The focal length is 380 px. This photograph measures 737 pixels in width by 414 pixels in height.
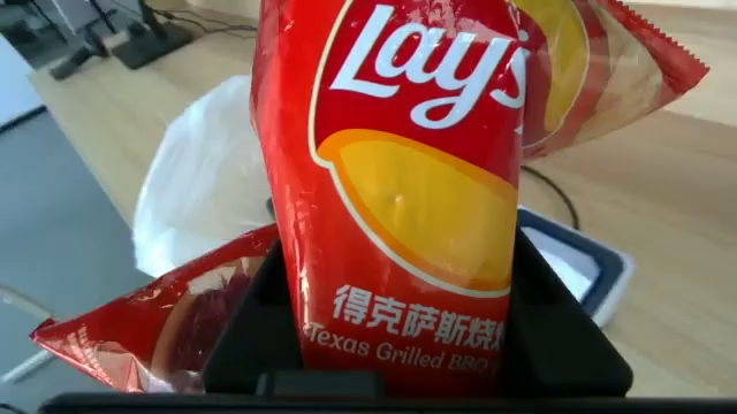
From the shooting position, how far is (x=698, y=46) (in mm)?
345

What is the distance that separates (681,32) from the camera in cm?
34.9

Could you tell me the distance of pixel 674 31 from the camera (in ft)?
1.16

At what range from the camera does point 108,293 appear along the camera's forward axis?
1467 millimetres

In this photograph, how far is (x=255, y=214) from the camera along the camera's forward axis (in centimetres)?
38.1

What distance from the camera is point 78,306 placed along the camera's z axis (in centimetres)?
143.8

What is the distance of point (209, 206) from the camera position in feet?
1.28

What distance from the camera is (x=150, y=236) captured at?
0.37 meters
